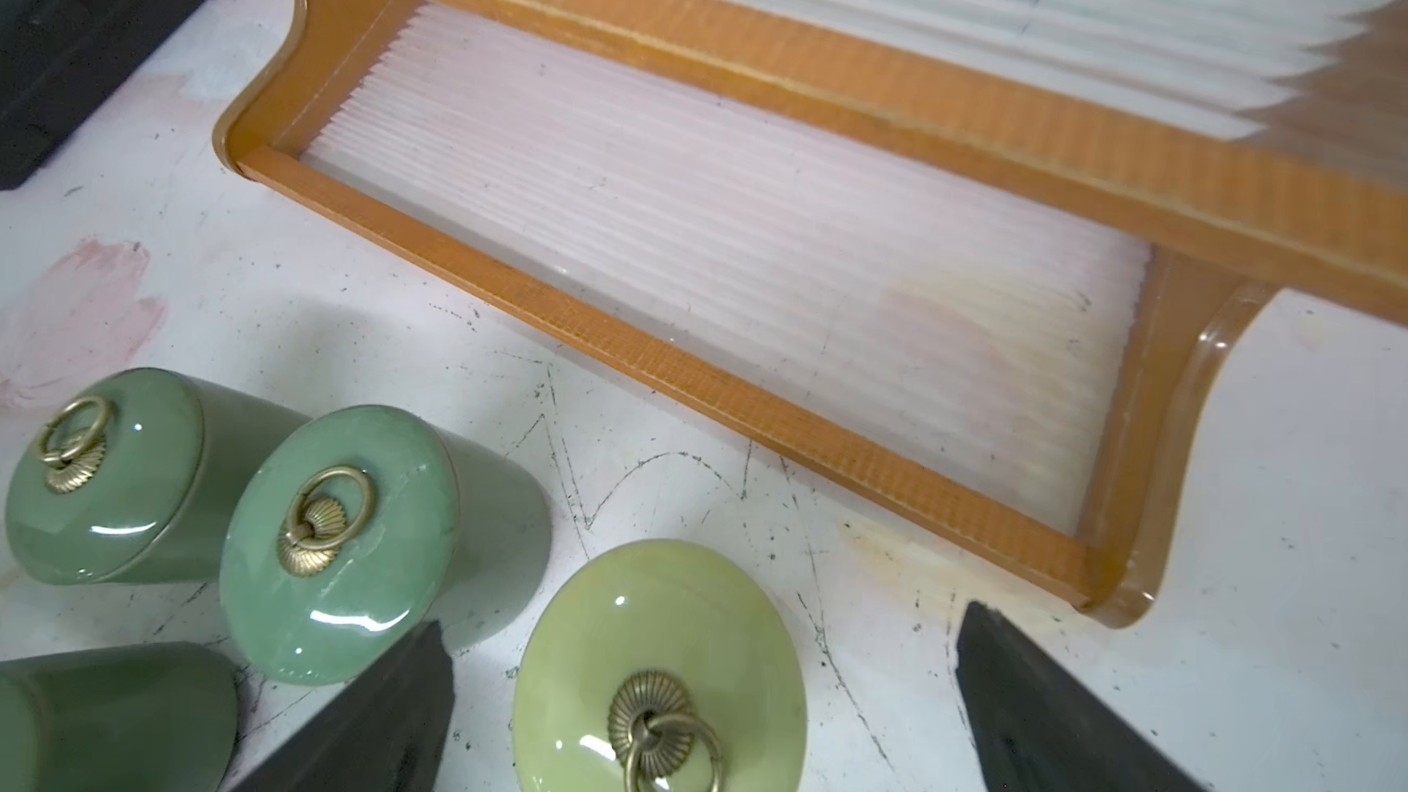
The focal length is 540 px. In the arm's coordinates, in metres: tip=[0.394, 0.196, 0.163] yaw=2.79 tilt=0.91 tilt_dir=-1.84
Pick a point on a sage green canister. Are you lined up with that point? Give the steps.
Sage green canister: pixel (133, 473)
Going straight down, the gripper lands at: (724, 635)
Offset right in the image: about -0.209 m
Offset up in the image: about 0.045 m
Image right, in the arm's axes = (cos(yaw), sin(yaw)) = (cos(2.79), sin(2.79)) = (-0.939, 0.344)
Image up, in the arm's axes = (-sin(yaw), cos(yaw)) = (-0.344, -0.939)
Move = offset right * image right + offset up * image up = -0.209 * (-0.939, 0.344) + 0.045 * (-0.344, -0.939) = (0.181, -0.114) m
New position = tip + move = (0.394, 0.196) + (0.181, -0.114) = (0.575, 0.082) m
Distance to move = sqrt(0.181^2 + (-0.114)^2) = 0.214 m
Lined up (within 0.02 m)? 0.214 >= 0.02, so no
